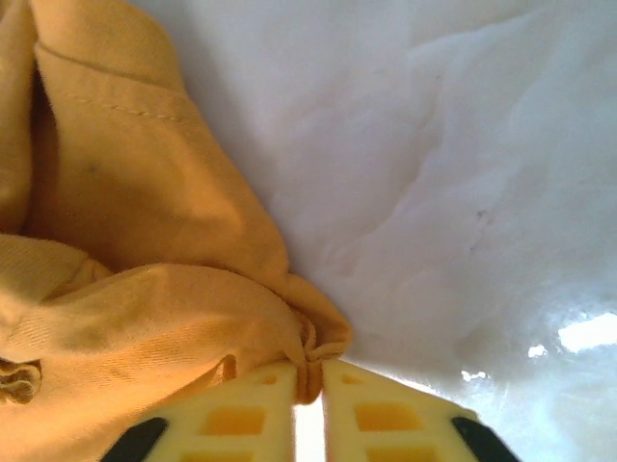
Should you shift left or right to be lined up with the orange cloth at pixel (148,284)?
left
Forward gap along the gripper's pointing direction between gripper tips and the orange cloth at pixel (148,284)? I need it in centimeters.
0.7
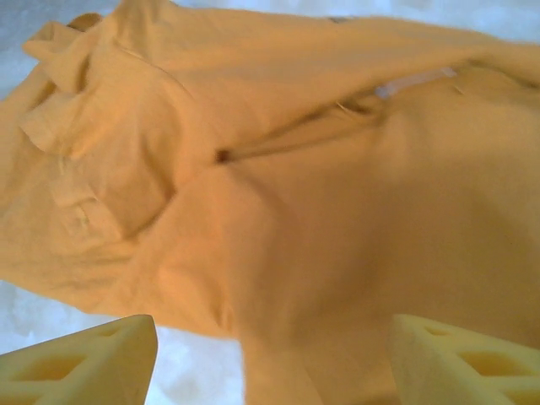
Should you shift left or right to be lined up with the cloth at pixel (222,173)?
left
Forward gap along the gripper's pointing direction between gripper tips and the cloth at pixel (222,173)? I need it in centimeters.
14.2
